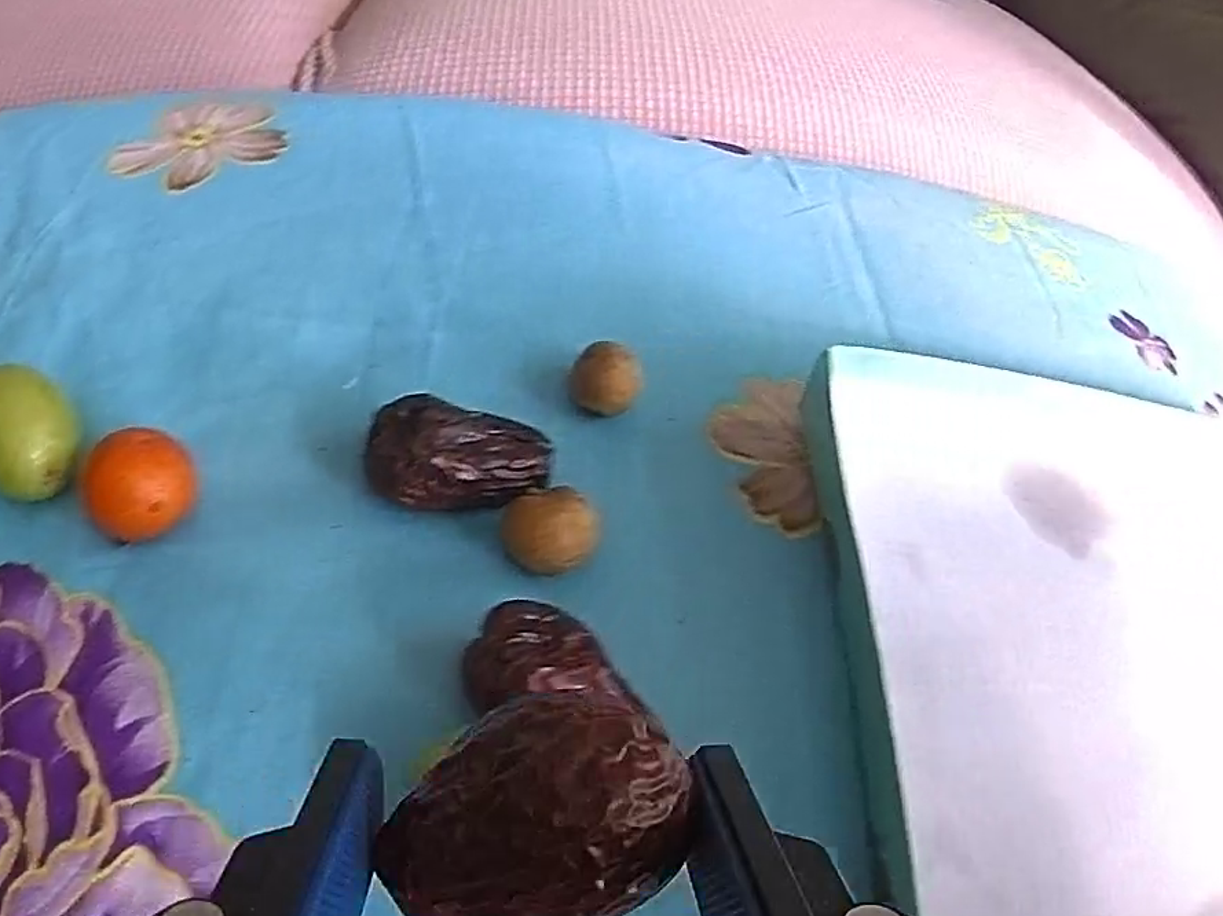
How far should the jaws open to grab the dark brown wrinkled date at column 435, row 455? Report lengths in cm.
About 3.0 centimetres.
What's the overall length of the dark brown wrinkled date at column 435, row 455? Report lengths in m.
0.051 metres end to end.
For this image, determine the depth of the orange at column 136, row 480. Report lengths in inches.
About 8.6 inches from the camera.
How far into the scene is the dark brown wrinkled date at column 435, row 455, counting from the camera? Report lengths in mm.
About 228 millimetres from the camera.
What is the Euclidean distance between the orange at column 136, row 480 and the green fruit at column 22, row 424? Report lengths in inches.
Estimated: 1.9 inches.
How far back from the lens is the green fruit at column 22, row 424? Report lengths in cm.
I'd say 22.1 centimetres.
